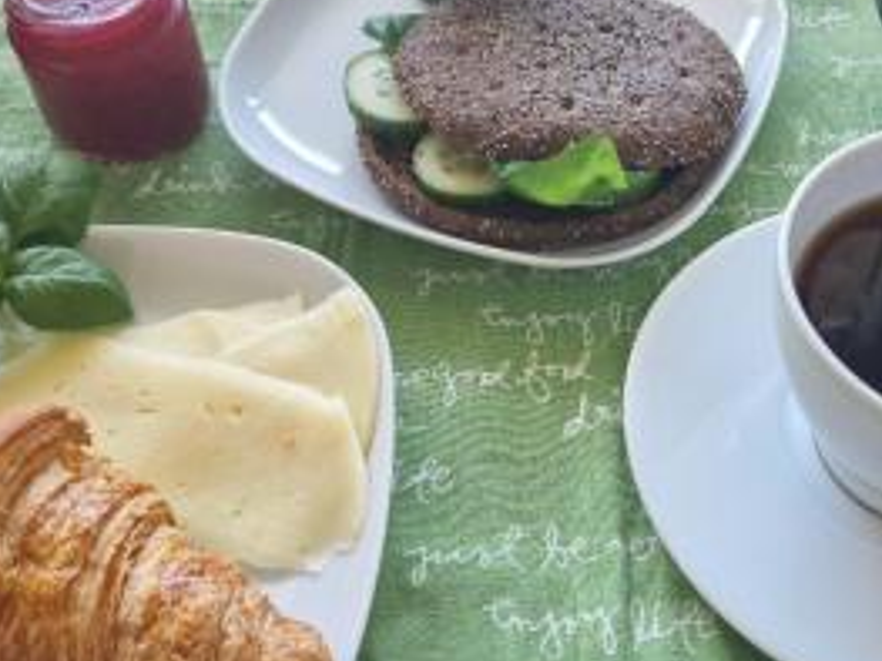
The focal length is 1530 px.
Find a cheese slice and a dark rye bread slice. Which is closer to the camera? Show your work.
Cheese slice: at (206, 441), depth ≈ 38.6 cm
Dark rye bread slice: at (571, 75), depth ≈ 44.7 cm
Depths: 38.6 < 44.7
Closer to the camera: cheese slice
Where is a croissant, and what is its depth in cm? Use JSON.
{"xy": [21, 588], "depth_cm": 33.2}
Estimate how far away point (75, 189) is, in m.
0.423
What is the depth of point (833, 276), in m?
0.360
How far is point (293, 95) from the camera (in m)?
0.483
